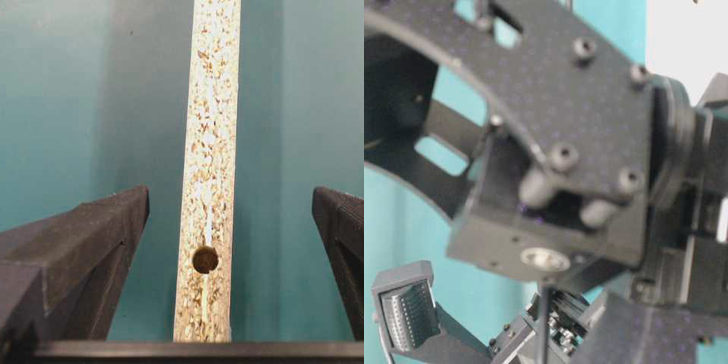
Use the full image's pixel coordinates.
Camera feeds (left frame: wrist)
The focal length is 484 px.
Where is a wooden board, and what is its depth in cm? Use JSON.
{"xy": [210, 151], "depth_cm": 14.1}
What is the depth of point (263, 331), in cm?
17.9
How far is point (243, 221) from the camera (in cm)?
18.7
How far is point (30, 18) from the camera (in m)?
0.204
